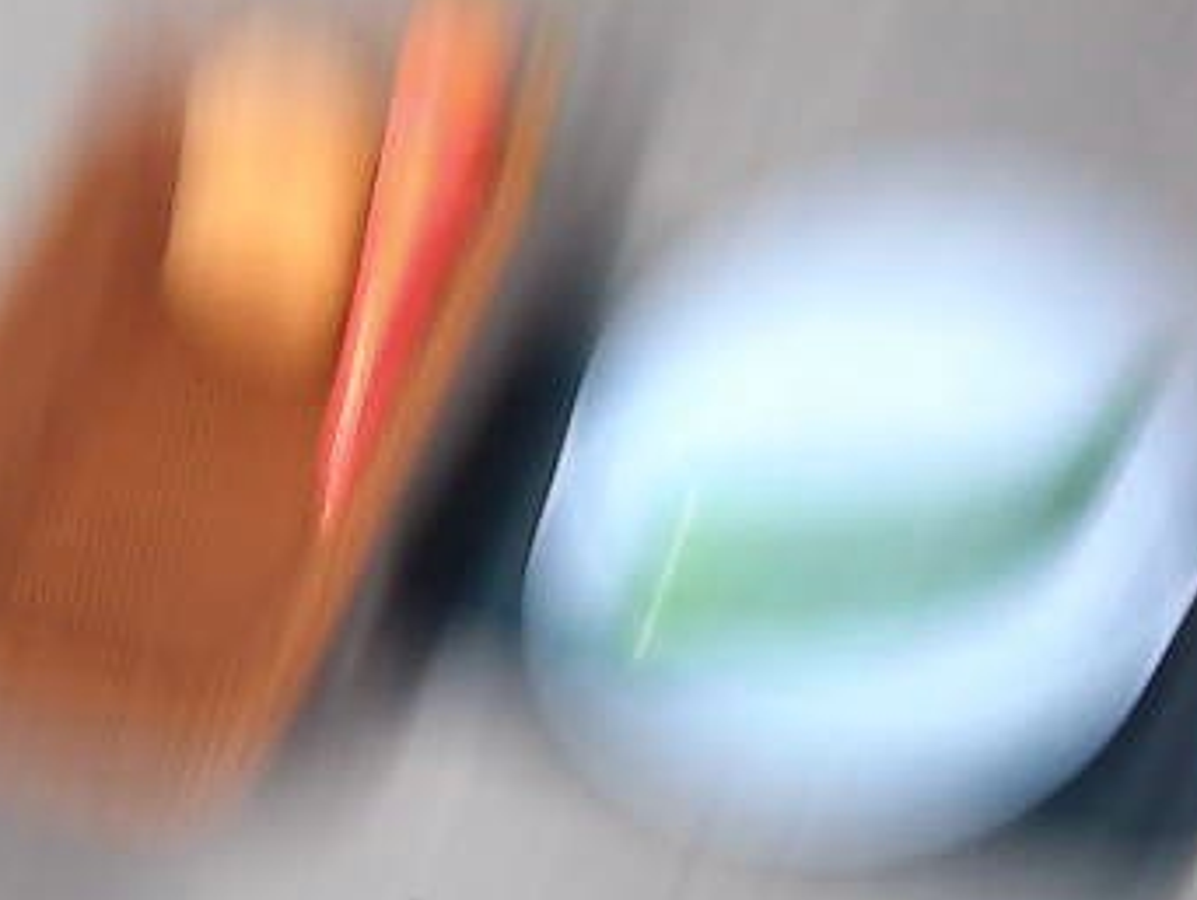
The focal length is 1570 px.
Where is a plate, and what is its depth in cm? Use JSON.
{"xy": [883, 740], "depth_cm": 48.2}
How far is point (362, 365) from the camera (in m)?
0.551
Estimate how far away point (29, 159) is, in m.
0.726
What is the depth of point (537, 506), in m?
0.565
